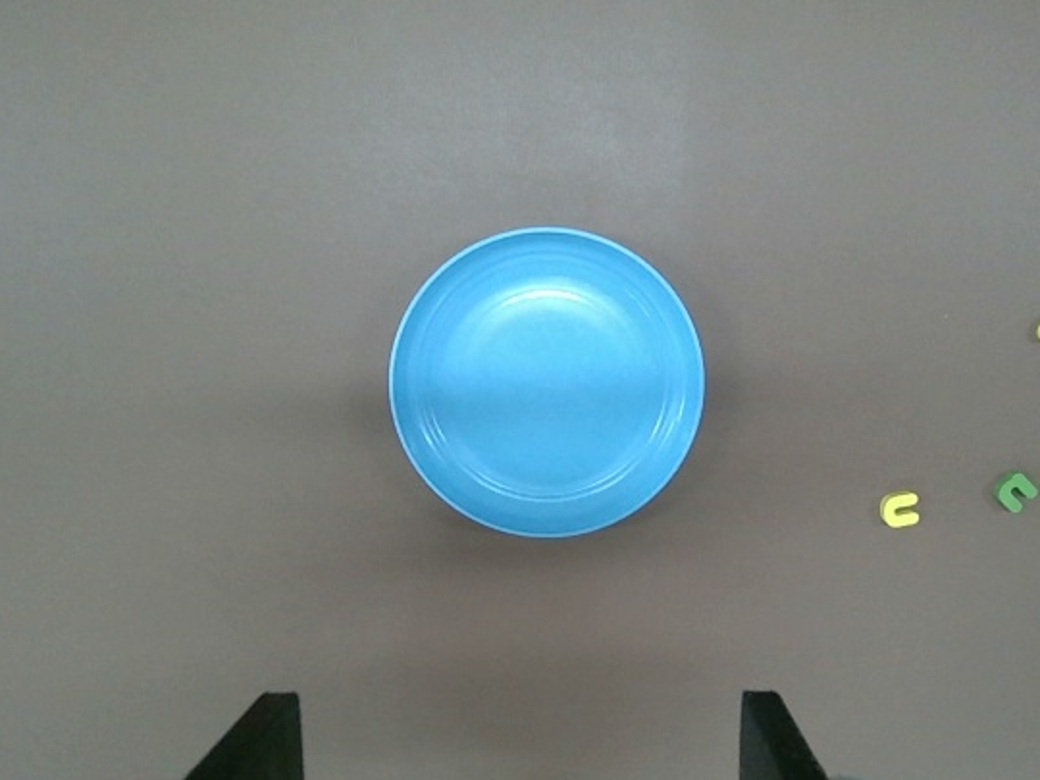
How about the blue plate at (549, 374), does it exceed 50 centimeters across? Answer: Nope
